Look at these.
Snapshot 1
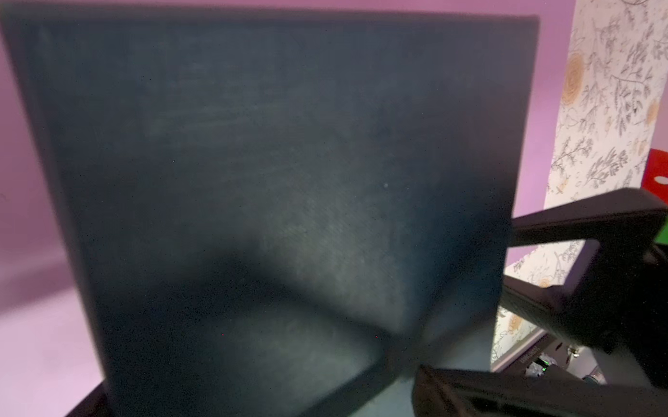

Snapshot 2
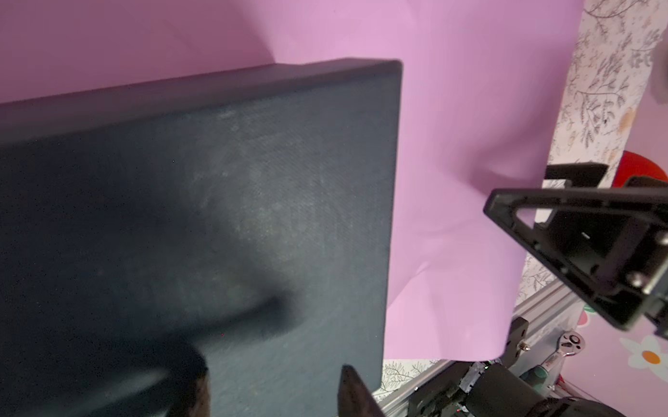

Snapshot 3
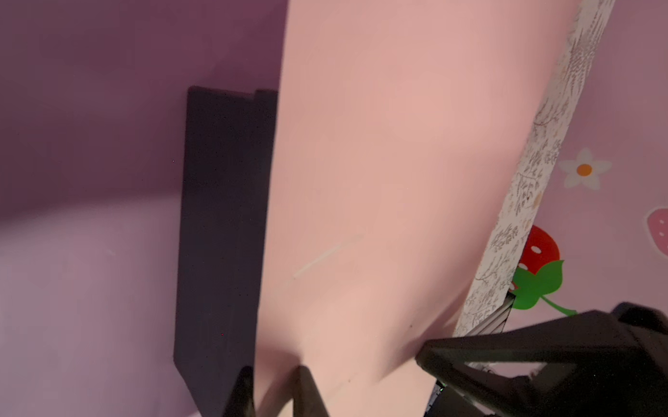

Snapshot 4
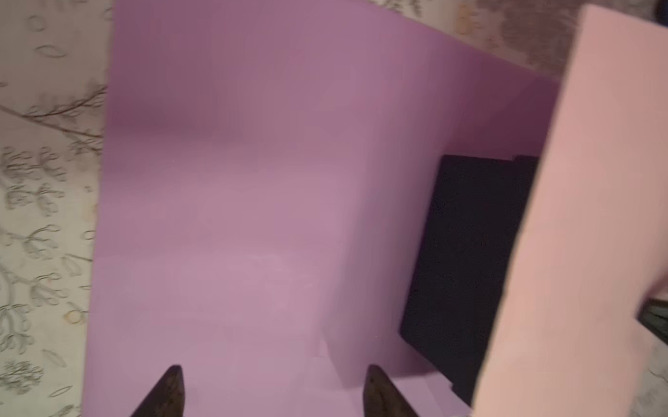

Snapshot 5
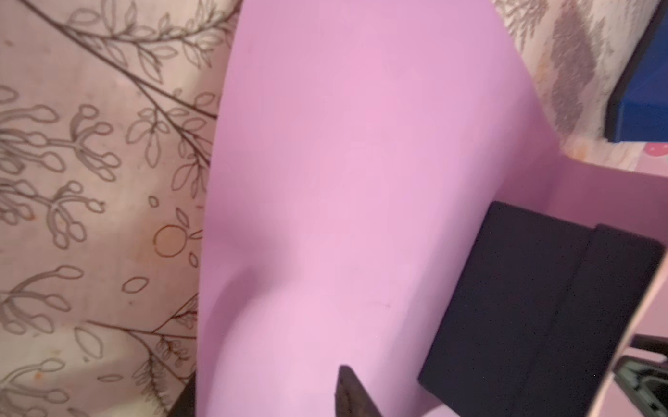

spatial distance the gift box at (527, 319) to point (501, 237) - 0.05 m
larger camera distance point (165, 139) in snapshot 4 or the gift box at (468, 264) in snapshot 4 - The gift box at (468, 264) in snapshot 4
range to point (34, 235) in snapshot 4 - 0.13 m
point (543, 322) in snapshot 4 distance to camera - 0.19 m
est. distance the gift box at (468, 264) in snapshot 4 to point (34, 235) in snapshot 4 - 0.23 m
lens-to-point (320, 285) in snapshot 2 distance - 0.11 m
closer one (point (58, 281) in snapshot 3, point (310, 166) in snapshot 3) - Point (310, 166) in snapshot 3
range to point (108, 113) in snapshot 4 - 0.14 m
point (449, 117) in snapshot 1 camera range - 0.09 m
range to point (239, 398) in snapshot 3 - 0.08 m
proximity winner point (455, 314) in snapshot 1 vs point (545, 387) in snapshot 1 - Point (545, 387) in snapshot 1
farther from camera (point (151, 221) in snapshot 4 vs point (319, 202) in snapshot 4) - Point (319, 202) in snapshot 4
